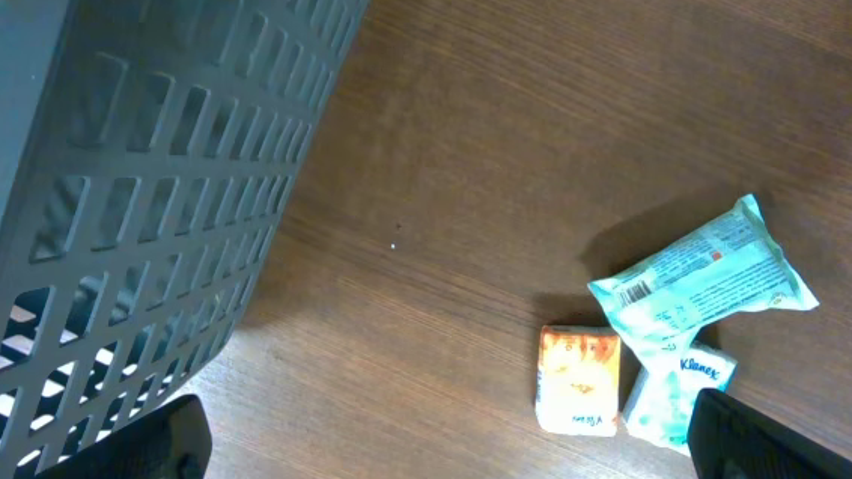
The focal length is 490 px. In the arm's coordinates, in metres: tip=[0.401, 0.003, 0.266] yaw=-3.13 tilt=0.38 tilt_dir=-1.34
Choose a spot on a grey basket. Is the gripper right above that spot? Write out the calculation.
Grey basket: pixel (152, 77)
Going straight down, the gripper lands at: (484, 261)
Error right in the image ≈ -0.107 m
Error up in the image ≈ 0.083 m
Image right, in the arm's axes = (cos(yaw), sin(yaw)) = (cos(-3.13), sin(-3.13)) = (-1.000, -0.012)
Image up, in the arm's axes = (-sin(yaw), cos(yaw)) = (0.012, -1.000)
Move = error right · image right + error up · image up = -0.107 · (-1.000, -0.012) + 0.083 · (0.012, -1.000) = (0.108, -0.082) m
Goal = tip + move = (0.401, 0.003) + (0.108, -0.082) = (0.509, -0.079) m
Distance to move = √(0.108² + (-0.082)²) = 0.136 m
Lined up (within 0.02 m)? 0.136 ≥ 0.02, so no
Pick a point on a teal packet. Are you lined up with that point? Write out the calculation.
Teal packet: pixel (720, 274)
Going straight down, the gripper lands at: (484, 261)
Error right in the image ≈ 0.156 m
Error up in the image ≈ -0.002 m
Image right, in the arm's axes = (cos(yaw), sin(yaw)) = (cos(-3.13), sin(-3.13)) = (-1.000, -0.012)
Image up, in the arm's axes = (-sin(yaw), cos(yaw)) = (0.012, -1.000)
Move = error right · image right + error up · image up = 0.156 · (-1.000, -0.012) + (-0.002) · (0.012, -1.000) = (-0.156, 0.000) m
Goal = tip + move = (0.401, 0.003) + (-0.156, 0.000) = (0.245, 0.003) m
Distance to move = √((-0.156)² + 0.000²) = 0.156 m
Lined up (within 0.02 m)? 0.156 ≥ 0.02, so no
